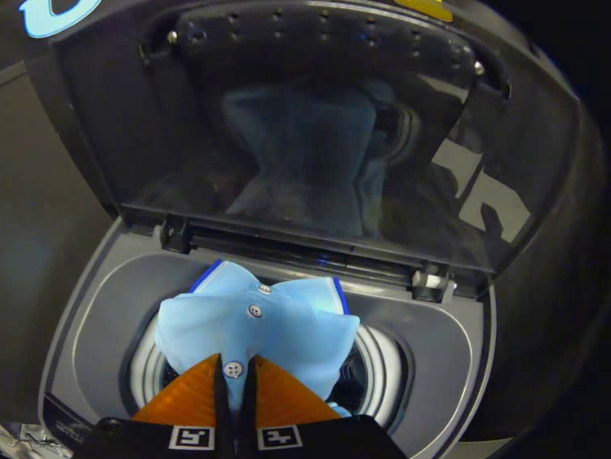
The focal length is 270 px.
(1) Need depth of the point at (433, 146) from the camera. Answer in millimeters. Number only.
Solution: 135
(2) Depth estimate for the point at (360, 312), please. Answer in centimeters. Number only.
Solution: 22.7
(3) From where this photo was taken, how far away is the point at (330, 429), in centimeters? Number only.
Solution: 6.3
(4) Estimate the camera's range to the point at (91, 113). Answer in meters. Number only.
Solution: 0.130
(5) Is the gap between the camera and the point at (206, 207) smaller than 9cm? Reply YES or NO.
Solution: NO.
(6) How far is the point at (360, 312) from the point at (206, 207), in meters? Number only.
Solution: 0.166
